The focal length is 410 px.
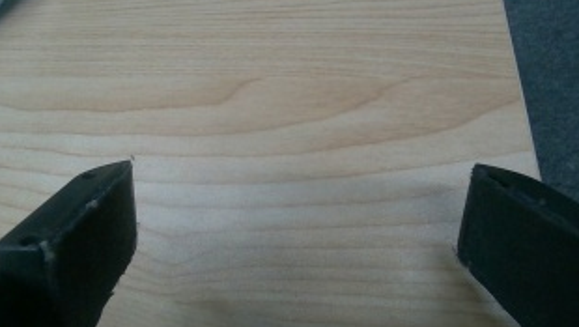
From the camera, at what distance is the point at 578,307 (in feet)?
0.218

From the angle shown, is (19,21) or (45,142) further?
(19,21)

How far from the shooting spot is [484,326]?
0.331 ft

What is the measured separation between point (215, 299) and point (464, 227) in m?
0.066

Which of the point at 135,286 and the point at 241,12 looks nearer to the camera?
the point at 135,286

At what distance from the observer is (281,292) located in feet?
0.361

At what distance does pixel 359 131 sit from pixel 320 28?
0.055 m

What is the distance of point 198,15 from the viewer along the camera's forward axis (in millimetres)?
183

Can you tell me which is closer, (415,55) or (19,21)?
(415,55)

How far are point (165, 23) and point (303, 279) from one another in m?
0.135

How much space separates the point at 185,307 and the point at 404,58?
0.114 meters

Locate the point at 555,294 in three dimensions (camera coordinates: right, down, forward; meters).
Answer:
(0.044, 0.022, 0.071)

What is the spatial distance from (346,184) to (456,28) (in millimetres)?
79

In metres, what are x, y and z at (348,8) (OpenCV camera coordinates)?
(0.024, -0.065, 0.173)

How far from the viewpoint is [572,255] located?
0.067m

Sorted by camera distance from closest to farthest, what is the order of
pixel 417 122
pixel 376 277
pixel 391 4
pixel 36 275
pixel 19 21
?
pixel 36 275 → pixel 376 277 → pixel 417 122 → pixel 391 4 → pixel 19 21

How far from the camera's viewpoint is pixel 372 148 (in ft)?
0.435

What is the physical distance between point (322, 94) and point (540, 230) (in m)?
0.089

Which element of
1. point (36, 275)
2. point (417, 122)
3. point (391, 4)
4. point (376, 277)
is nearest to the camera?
point (36, 275)

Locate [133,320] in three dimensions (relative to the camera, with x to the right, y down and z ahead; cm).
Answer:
(-4.4, 4.4, 11.0)

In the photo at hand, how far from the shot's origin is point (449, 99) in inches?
5.51

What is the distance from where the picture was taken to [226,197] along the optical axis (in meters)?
0.128

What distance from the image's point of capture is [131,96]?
0.522 ft
